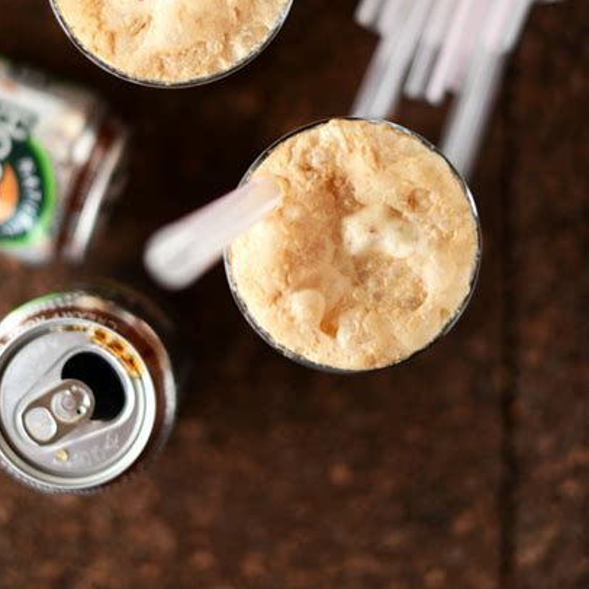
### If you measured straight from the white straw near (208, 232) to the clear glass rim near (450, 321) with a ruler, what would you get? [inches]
About 3.7 inches.

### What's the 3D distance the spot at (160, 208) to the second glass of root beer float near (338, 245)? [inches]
About 5.3 inches.

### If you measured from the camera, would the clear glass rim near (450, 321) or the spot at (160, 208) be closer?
The clear glass rim near (450, 321).

